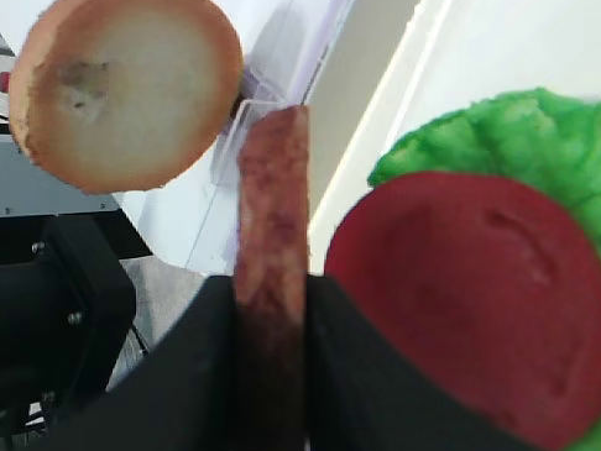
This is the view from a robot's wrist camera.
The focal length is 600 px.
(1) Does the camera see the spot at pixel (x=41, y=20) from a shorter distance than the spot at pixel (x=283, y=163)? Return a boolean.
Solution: false
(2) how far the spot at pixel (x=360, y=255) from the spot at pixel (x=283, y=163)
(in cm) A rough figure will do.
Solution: 8
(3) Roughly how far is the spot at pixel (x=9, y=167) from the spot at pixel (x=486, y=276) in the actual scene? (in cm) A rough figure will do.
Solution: 88
